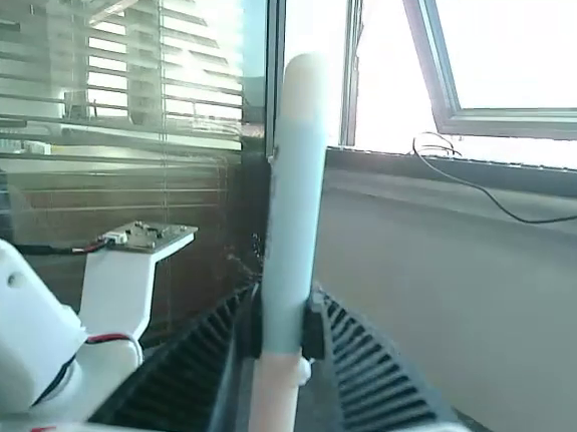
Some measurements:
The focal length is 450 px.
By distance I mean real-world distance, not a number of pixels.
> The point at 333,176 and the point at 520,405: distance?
35.7 cm.
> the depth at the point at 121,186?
67.1 cm.
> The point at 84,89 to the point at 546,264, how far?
60.5 cm.
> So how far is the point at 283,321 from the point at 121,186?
60.5 cm.
